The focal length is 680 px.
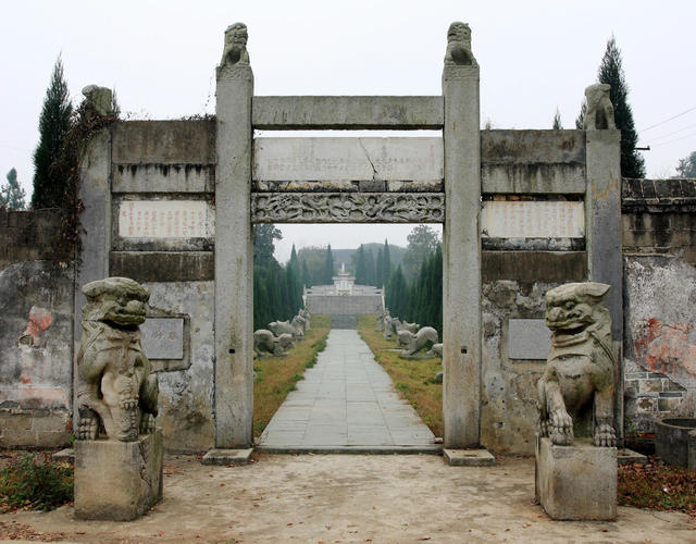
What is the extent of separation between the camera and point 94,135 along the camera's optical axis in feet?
25.3

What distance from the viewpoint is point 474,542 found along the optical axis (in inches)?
190

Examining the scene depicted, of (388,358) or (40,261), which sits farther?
(388,358)

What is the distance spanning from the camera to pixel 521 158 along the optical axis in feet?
25.5

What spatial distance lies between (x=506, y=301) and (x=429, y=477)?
7.19ft

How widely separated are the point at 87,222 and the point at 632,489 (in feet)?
20.3

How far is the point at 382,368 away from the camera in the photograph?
16.8m

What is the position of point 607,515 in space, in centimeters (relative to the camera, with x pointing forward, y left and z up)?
(523, -199, -187)

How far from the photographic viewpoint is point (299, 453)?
7.62 m

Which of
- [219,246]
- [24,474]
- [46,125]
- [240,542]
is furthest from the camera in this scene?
[46,125]

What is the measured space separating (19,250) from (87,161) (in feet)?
4.34

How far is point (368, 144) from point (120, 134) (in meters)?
2.83

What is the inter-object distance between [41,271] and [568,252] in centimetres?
601

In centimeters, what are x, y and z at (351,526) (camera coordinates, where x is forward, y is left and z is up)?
(518, -3, -193)

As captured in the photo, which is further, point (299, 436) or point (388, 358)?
point (388, 358)

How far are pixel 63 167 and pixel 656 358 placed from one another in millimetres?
7141

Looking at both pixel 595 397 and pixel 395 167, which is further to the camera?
pixel 395 167

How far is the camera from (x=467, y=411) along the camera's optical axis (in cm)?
750

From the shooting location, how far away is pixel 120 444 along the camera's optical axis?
5.27 meters

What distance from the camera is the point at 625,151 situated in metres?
17.7

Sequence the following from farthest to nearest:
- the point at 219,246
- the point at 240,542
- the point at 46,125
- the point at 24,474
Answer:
the point at 46,125 → the point at 219,246 → the point at 24,474 → the point at 240,542

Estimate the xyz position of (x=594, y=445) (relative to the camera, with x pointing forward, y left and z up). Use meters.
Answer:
(5.38, -1.94, -1.37)

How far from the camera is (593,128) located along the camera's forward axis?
7.76 m
